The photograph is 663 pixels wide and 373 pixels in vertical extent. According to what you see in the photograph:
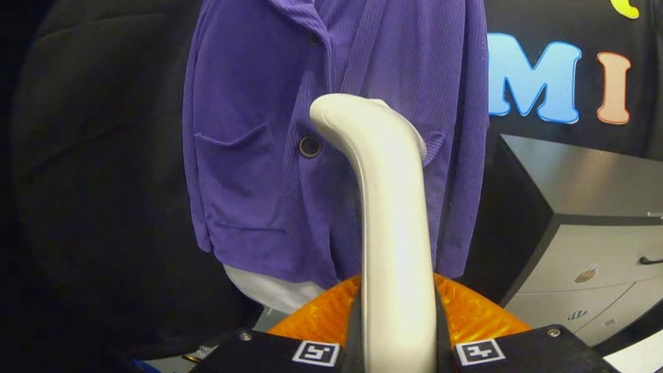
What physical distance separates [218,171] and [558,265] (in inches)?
17.80

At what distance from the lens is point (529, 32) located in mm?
525

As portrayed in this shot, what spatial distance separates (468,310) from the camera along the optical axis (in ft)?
0.299

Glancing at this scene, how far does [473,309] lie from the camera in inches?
3.60

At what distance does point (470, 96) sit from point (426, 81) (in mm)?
52

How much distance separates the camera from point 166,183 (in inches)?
30.93

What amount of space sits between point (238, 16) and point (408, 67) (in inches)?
8.07

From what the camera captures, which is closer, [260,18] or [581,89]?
[260,18]

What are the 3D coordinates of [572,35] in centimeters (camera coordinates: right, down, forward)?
(73.2, -54.6, 45.5)

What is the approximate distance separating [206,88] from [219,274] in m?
0.962

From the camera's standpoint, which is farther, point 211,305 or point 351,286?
point 211,305

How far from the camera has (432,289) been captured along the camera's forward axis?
0.105 m

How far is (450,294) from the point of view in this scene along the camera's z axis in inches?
4.23

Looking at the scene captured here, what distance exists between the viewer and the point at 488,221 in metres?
0.429

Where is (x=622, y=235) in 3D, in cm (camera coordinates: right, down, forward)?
(32.9, 8.5, 17.1)

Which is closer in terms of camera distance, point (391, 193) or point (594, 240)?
point (391, 193)

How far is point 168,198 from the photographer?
0.800m
